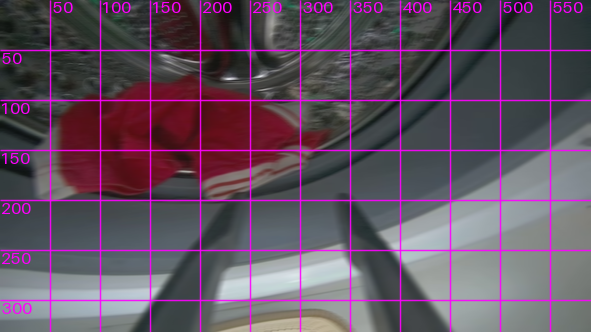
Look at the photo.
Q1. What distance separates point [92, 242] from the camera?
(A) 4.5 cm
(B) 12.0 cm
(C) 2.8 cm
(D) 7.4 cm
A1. (B)

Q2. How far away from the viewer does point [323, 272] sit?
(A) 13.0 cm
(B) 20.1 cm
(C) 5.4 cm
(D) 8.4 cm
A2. (B)

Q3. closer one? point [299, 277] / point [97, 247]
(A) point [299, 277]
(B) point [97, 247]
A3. (B)

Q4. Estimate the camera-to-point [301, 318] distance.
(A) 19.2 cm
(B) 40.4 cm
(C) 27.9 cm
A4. (C)

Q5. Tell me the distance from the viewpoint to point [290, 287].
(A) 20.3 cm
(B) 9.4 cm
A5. (A)

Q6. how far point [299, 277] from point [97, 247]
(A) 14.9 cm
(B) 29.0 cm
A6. (A)

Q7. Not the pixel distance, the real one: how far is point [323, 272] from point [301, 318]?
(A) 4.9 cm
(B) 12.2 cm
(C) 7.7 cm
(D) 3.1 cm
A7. (B)

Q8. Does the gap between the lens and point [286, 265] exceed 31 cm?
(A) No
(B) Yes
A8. (A)

